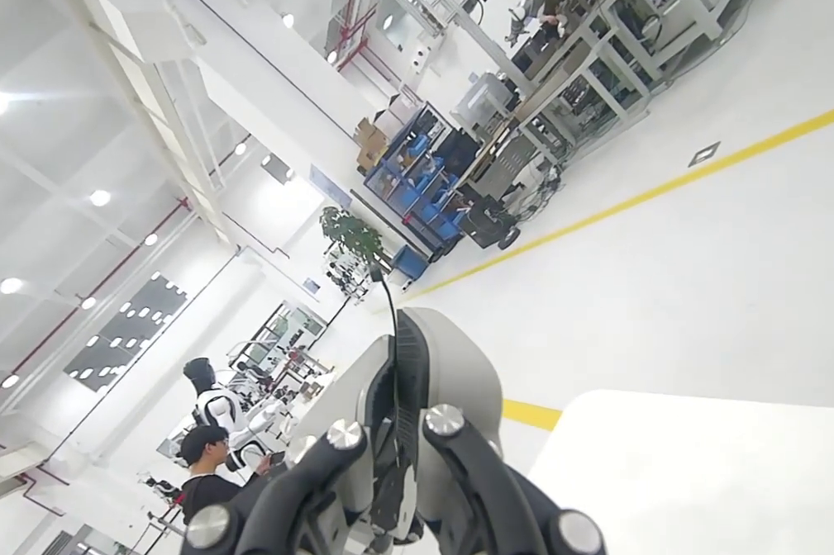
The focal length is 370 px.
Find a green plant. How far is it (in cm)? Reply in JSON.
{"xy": [341, 228], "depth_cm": 546.8}
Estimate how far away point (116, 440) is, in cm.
646.2
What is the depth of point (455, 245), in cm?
521.7
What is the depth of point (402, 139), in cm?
489.9
